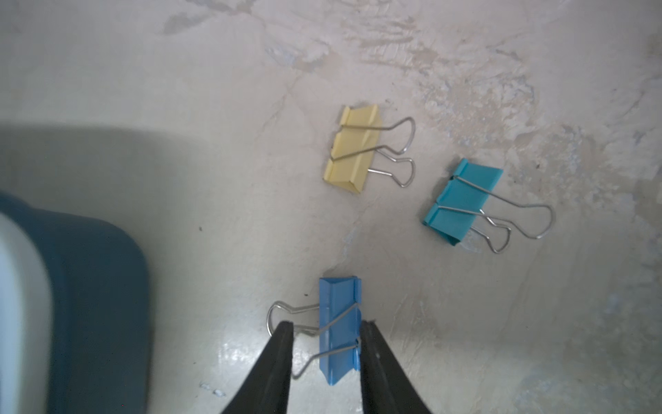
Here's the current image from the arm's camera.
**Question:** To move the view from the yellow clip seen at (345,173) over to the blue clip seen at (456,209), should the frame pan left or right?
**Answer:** Right

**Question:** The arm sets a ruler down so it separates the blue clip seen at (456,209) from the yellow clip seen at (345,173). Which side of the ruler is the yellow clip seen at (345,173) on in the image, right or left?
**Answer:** Left

